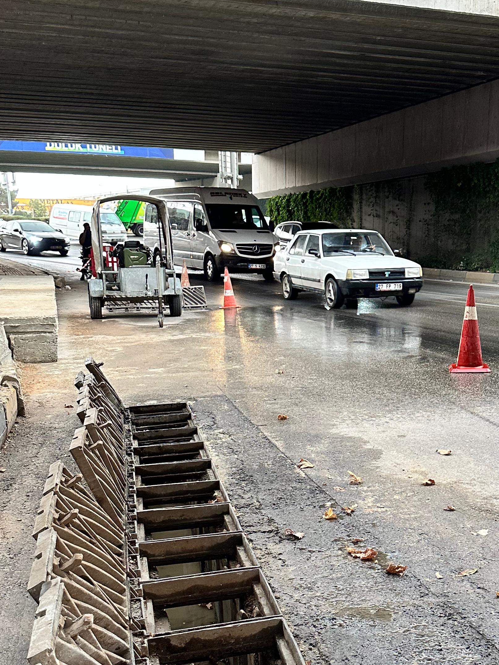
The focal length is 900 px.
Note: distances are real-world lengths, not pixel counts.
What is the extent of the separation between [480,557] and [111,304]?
13.6 metres

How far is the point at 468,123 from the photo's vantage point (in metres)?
30.3

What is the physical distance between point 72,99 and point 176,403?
27.1 meters

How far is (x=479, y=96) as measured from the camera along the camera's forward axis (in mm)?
29579

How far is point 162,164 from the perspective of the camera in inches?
2728

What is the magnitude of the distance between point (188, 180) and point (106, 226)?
23.1 meters

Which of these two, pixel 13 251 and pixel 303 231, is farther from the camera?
pixel 13 251

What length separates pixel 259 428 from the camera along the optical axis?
7.83m

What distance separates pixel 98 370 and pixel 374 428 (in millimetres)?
2393

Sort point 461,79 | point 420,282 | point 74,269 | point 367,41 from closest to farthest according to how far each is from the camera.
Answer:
point 420,282 < point 367,41 < point 461,79 < point 74,269

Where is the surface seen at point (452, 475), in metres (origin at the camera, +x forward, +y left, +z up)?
(6.16, -1.42, -1.00)

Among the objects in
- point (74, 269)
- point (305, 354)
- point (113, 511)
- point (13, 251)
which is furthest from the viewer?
point (13, 251)

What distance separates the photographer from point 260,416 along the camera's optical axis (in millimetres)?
8347

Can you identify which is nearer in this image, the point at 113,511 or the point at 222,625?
the point at 222,625

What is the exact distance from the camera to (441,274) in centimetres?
3300

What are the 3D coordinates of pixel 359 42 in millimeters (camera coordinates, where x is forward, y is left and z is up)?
(23812, -2862, 7366)

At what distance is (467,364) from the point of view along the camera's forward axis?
10.6 m

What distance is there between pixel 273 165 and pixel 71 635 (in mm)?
48346

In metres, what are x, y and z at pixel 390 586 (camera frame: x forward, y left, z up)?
(4.22, -0.68, -1.22)

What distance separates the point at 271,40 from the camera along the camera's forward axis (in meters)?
23.6

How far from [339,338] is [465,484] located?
8237mm

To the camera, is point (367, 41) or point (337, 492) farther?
point (367, 41)

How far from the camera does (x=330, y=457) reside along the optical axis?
6743 mm
